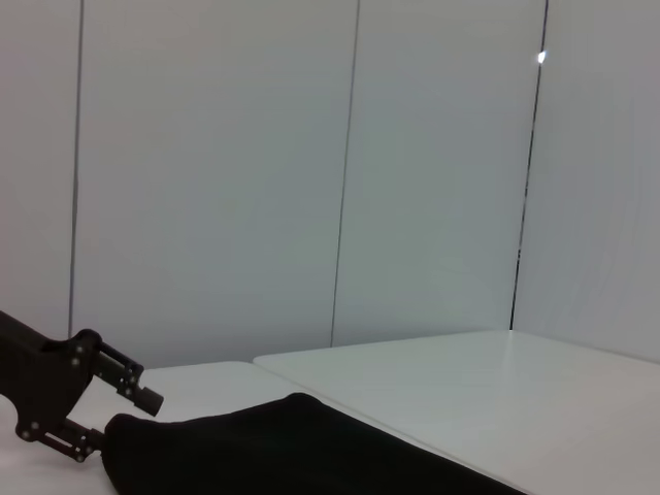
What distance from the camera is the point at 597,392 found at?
0.814 m

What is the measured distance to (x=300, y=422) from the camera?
58.8 centimetres

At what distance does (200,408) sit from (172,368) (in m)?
0.153

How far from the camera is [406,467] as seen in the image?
1.702 ft

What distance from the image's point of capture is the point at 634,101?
1028 mm

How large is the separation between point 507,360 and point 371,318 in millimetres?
228

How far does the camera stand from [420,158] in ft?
3.469

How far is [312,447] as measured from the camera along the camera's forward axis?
0.543 meters

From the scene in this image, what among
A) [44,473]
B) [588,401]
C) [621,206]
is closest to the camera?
[44,473]

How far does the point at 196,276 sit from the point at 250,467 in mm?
429

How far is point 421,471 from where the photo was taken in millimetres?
512

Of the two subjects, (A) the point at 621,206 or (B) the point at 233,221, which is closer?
(B) the point at 233,221

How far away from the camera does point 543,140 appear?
115.5 cm

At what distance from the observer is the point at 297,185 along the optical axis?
3.099 feet

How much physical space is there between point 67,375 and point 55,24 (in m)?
0.474

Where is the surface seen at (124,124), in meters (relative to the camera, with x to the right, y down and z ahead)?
(-0.270, -0.159, 0.801)

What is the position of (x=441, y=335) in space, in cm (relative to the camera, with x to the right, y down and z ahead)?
(19.1, 15.6, 112.7)

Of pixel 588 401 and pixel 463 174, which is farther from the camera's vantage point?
pixel 463 174

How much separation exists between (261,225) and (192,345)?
7.82 inches

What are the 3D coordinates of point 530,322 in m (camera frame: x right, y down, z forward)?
(0.364, 0.137, 1.173)

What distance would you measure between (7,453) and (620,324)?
91.2cm

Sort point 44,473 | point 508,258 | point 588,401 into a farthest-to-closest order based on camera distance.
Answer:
1. point 508,258
2. point 588,401
3. point 44,473

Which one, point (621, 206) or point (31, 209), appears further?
point (621, 206)
